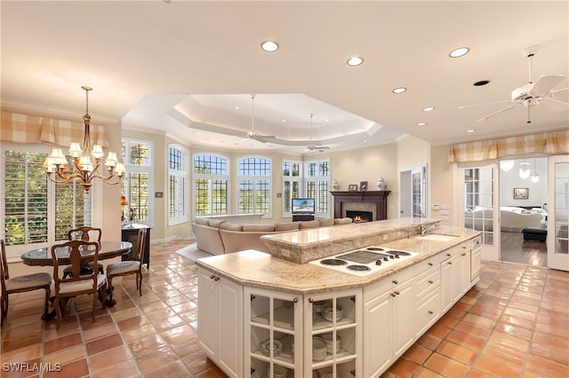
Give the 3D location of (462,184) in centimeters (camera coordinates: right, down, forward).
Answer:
(412, -11, 598)

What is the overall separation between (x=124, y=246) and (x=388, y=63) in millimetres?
3949

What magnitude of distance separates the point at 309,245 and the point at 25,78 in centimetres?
369

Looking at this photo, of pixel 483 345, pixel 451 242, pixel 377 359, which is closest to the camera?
pixel 377 359

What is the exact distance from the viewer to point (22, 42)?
2.23 meters

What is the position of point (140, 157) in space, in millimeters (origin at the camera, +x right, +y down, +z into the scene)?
(-3833, -843, 6910)

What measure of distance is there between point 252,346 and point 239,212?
8131 mm

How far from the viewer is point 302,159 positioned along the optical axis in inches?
429

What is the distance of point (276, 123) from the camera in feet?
27.2

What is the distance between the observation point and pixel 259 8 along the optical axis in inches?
67.7

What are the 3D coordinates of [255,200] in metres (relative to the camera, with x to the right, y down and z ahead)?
(-1.12, 0.43, 10.03)

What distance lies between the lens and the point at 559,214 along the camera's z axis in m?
4.89

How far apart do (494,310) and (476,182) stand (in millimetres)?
3483

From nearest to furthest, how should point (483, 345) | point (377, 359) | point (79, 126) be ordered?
1. point (377, 359)
2. point (483, 345)
3. point (79, 126)

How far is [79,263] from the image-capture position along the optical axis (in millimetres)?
2881

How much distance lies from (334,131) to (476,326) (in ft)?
21.8

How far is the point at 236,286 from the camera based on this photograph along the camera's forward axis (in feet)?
6.16

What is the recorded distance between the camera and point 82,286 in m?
2.94

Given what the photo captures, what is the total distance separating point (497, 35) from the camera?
202 centimetres

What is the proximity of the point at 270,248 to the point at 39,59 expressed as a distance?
291 centimetres

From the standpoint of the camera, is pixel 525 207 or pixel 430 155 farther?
pixel 525 207

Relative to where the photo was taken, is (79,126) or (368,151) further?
(368,151)

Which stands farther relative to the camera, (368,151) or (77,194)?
(368,151)
